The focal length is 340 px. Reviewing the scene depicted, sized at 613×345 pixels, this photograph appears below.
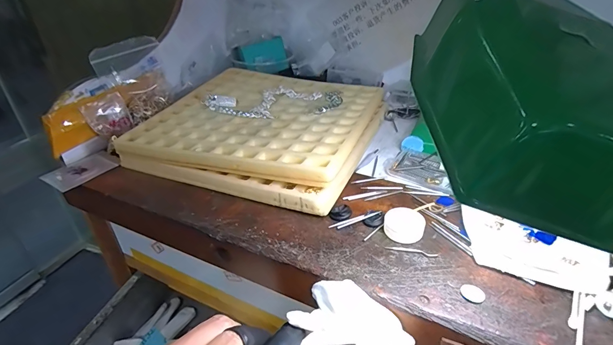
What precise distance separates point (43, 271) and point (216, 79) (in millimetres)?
1504

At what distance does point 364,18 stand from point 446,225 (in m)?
0.392

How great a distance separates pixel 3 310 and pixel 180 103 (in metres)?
1.493

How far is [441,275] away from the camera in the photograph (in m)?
0.249

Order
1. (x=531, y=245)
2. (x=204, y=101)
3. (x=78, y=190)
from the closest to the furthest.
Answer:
(x=531, y=245), (x=78, y=190), (x=204, y=101)

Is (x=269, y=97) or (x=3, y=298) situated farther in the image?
(x=3, y=298)

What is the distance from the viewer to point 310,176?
0.304 metres

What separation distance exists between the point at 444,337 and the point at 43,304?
1.677 meters

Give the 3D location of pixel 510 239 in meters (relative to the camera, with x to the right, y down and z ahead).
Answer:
(0.163, 0.053, 0.271)

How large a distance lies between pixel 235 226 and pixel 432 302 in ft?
0.560

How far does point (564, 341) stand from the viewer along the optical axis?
0.203m

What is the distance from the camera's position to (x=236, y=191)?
34.2 centimetres

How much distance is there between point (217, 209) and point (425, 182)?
209mm

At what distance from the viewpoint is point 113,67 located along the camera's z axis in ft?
1.423

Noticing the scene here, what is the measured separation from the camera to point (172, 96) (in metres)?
0.490

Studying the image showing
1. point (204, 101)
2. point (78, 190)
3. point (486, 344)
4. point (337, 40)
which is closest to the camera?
point (486, 344)

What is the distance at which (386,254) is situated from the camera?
0.881 ft

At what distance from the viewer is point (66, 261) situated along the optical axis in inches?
60.53

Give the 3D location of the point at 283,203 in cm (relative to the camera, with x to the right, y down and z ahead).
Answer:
(-2.1, 2.9, 31.7)

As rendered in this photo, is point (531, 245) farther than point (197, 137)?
No

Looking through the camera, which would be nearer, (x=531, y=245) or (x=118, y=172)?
(x=531, y=245)

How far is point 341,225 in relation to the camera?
0.976 feet

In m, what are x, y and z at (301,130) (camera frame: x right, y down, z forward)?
(-0.005, -0.048, 0.386)
